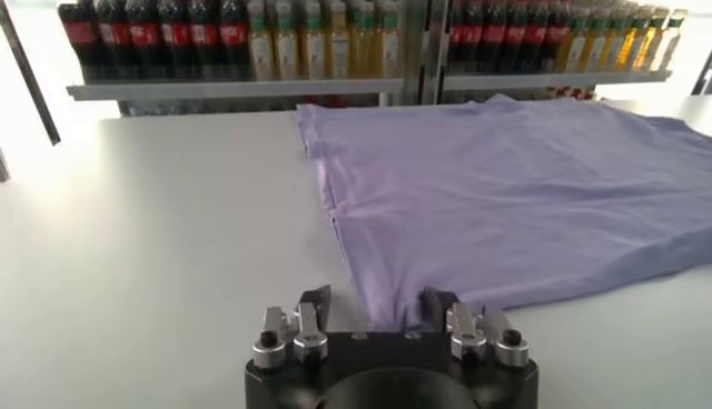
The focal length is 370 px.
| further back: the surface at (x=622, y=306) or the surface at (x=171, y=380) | The surface at (x=622, y=306) |
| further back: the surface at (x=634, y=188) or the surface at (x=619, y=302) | The surface at (x=634, y=188) |
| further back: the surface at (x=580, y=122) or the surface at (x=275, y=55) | The surface at (x=275, y=55) |
